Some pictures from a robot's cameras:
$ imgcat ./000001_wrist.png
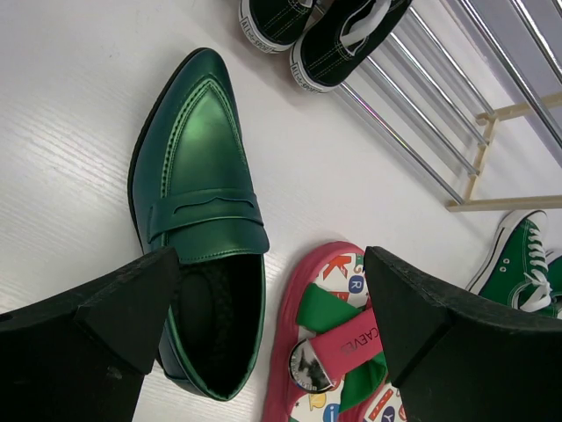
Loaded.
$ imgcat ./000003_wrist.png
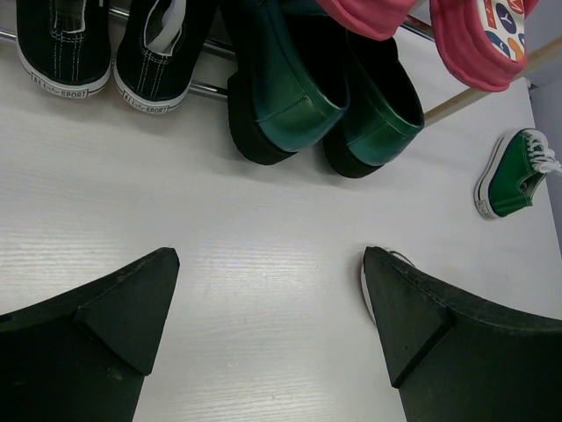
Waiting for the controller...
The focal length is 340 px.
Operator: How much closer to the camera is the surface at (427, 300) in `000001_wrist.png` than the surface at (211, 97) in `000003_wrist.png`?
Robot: 297 mm
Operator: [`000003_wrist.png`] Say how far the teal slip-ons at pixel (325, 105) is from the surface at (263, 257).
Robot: about 173 mm
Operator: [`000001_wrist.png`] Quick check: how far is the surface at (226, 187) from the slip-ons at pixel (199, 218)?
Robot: about 38 mm
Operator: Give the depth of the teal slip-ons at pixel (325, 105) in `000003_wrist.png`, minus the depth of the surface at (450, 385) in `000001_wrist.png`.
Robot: 205 mm
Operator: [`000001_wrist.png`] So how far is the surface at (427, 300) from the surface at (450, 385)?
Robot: about 20 mm
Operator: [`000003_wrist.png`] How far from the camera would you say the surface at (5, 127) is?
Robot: about 288 mm
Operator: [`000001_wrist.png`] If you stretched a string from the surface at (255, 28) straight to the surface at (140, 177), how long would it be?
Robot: about 173 mm
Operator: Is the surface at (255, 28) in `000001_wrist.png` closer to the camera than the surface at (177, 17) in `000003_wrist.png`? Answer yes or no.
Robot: no
